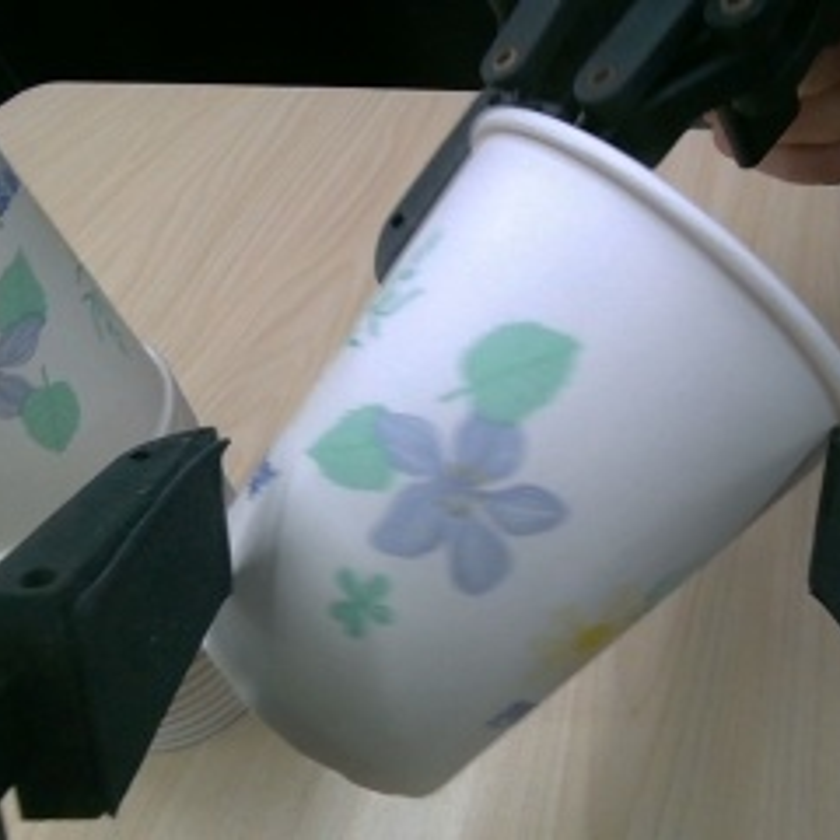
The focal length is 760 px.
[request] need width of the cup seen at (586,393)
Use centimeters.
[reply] Probably around 6.2 cm.
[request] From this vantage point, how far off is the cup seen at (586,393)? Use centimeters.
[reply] Roughly 9.9 cm.
